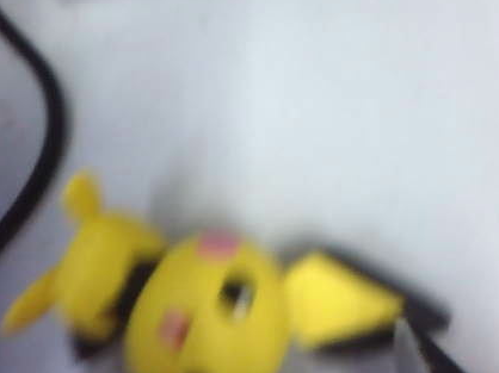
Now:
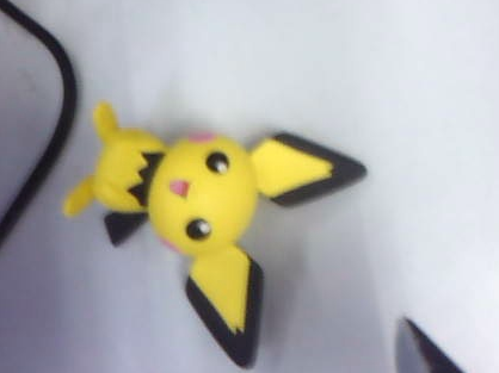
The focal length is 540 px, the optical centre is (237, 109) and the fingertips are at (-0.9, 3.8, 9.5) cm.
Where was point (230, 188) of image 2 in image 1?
[249, 333]
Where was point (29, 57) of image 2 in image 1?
[13, 84]
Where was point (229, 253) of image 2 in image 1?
out of view
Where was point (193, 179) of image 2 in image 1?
[196, 314]
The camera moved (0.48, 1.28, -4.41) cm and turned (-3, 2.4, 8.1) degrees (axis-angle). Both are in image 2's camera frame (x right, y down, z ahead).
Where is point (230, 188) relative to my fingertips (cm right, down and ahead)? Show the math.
Same point in image 1: (249, 333)
Lens distortion: small
Corrected for the turn = (249, 333) rotated by (3, -2.4, -8.1) degrees = (255, 298)
Disparity in y = 298 - 188 = 110 px
Pixels from centre = 298 - 109 = 189 px
Depth = (focal length * move down - pixels from centre * move ahead) / disparity = (540 * 1.28 - 189 * (-4.41)) / 110 = (691.2 - (-833.49)) / 110 = 1524.69 / 110 = 13.9 cm
Right of the camera = (x - centre x) * depth / focal length = (230 - 237) * 13.9 / 540 = -0.2 cm
Down from the camera = (y - centre y) * depth / focal length = (188 - 109) * 13.9 / 540 = 2.0 cm
Offset = (right, down, depth) - fingertips = (-0.2, 2.0, 13.9) - (-0.9, 3.8, 9.5) = (0.7, -1.8, 4.4) cm
Would the fingertips close on that exact spot? no
